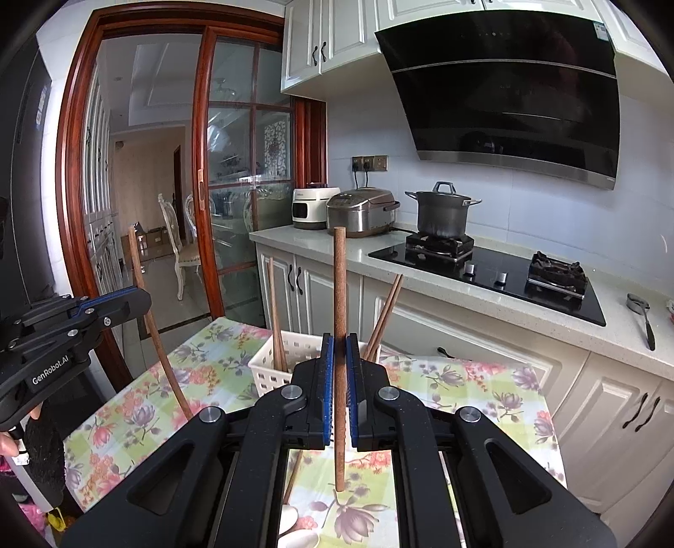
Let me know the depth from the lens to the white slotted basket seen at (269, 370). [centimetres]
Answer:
around 28.1 cm
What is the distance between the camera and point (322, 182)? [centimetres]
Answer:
around 165.4 cm
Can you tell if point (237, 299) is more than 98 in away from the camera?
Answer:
no
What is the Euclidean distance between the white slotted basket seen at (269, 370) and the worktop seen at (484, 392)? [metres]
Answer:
around 0.392 m
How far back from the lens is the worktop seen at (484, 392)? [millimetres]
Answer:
around 404 mm
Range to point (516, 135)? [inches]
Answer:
around 27.0 in
